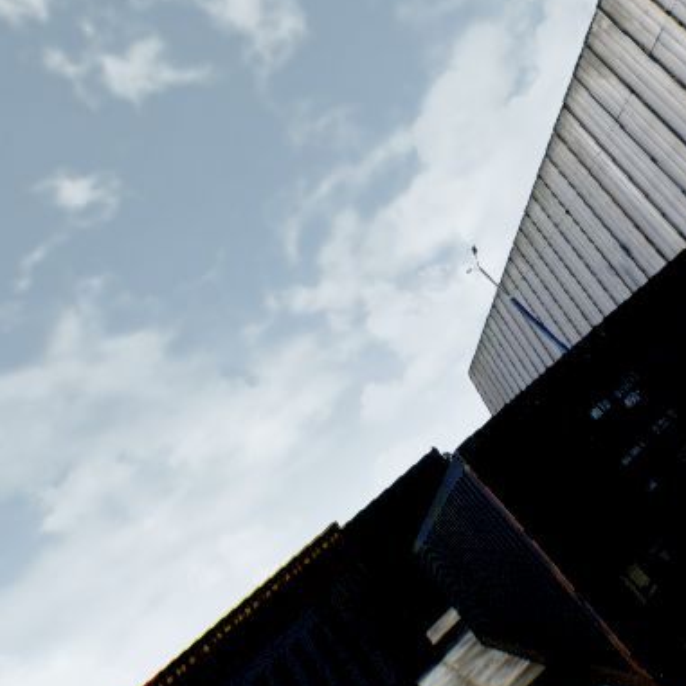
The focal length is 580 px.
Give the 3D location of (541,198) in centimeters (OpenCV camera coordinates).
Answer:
(965, -701, 2631)

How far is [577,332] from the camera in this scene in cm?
2848

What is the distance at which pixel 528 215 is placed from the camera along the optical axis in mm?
28055

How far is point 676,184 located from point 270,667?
59.5 feet

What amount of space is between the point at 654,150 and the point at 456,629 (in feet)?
65.1

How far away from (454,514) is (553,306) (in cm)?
2337

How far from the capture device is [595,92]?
19616mm

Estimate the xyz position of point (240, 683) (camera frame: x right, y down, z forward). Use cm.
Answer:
(-129, 447, 848)

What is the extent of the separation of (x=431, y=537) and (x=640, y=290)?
25.2 feet

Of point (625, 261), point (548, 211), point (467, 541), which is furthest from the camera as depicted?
point (548, 211)

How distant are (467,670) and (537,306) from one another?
2086 centimetres

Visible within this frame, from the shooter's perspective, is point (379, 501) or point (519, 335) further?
point (519, 335)

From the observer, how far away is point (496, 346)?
133 ft

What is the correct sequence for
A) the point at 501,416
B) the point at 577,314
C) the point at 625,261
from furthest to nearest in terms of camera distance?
the point at 577,314 > the point at 625,261 > the point at 501,416

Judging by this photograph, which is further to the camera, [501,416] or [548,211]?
[548,211]

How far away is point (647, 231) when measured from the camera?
2039 centimetres

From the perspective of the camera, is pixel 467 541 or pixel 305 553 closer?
pixel 467 541

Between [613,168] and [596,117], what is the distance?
2009mm

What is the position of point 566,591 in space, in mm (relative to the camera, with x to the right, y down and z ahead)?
(2512, 2687, 6540)

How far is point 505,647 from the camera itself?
13412mm

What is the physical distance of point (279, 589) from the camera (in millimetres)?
23582

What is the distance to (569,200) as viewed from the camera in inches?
951

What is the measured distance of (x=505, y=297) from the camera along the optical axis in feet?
116
